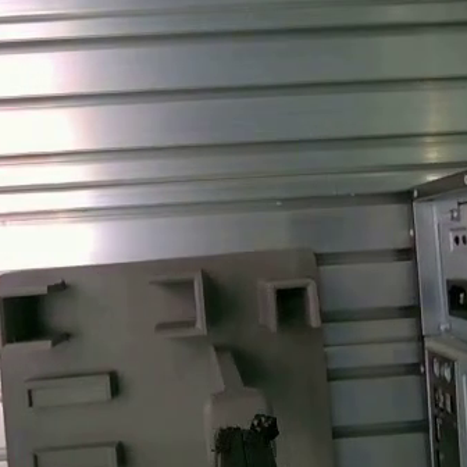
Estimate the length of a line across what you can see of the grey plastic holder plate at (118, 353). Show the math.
Real span ≈ 21.7 cm
Opposite edges: (3, 401), (325, 373)
Span in pixels = sqrt((325 - 3)^2 + (401 - 373)^2) = 323 px
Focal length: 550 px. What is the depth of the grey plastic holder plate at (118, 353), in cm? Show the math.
Distance = focal length * real span / span in pixels = 550 * 21.7 / 323 = 37.0 cm
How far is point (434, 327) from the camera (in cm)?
36.8
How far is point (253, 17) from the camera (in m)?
0.384
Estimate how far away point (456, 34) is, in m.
0.386
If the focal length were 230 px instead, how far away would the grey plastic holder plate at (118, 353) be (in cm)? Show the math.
Distance = focal length * real span / span in pixels = 230 * 21.7 / 323 = 15.5 cm
